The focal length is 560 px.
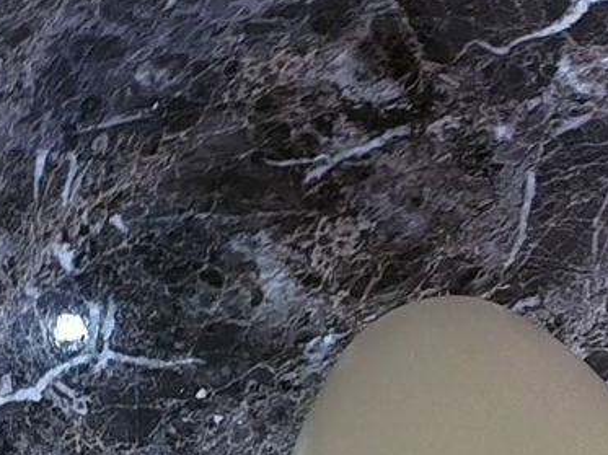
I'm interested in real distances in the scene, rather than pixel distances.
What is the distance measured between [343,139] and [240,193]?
4.8 cm

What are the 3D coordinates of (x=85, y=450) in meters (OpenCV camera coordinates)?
(-0.104, 0.105, 0.237)

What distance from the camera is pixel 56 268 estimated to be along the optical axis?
0.236m

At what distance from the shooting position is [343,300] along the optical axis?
0.228 m

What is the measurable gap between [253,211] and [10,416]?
0.524 ft

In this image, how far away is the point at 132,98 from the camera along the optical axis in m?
0.232

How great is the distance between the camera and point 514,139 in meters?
0.222

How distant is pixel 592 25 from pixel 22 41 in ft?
0.862

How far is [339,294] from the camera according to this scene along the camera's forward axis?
8.96 inches

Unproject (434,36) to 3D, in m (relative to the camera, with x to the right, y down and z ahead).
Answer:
(0.055, -0.081, 0.223)

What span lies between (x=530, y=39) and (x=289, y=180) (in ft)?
0.398

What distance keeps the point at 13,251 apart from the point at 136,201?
2.66 inches

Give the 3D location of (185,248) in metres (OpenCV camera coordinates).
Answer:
(-0.050, 0.009, 0.232)

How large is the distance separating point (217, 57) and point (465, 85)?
10.4cm

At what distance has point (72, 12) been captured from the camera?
0.234 m

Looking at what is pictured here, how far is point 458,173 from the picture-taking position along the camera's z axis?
22.3cm

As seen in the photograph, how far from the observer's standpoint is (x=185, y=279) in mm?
232

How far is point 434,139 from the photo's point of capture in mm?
224
